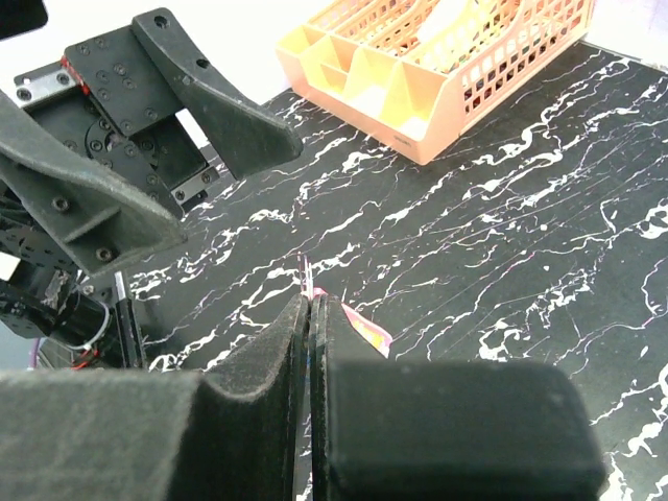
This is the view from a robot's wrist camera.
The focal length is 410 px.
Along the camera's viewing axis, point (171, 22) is 22.3 centimetres out.
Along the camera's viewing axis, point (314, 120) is 64.9 centimetres out.
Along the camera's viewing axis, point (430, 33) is 56.3 centimetres out.
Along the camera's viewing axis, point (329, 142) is 60.6 centimetres out.
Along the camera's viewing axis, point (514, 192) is 45.2 centimetres out.
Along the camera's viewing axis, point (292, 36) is 65.2 centimetres out.
